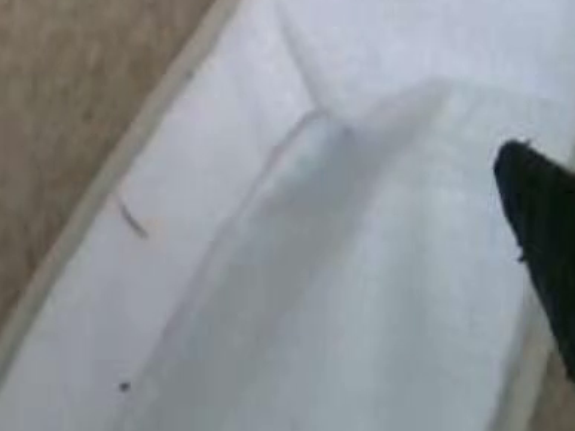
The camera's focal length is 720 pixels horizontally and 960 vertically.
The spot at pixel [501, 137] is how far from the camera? Estimated at 163 millimetres.
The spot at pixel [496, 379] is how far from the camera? Estimated at 154 millimetres.
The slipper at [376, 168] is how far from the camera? Estimated at 157 millimetres.
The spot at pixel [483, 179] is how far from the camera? Estimated at 160 millimetres.
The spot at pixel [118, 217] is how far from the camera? Estimated at 166 millimetres.
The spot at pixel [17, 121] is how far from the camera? Estimated at 187 millimetres.
